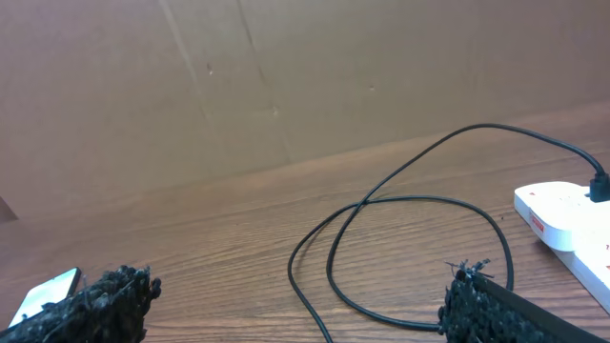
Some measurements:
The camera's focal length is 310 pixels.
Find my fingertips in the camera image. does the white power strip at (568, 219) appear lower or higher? Higher.
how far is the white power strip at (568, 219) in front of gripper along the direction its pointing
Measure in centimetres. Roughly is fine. 15 cm.
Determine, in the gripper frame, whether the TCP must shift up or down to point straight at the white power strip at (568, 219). Down.
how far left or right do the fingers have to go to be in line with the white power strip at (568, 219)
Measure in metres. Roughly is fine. Right 0.23 m.
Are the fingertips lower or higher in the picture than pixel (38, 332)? Higher.
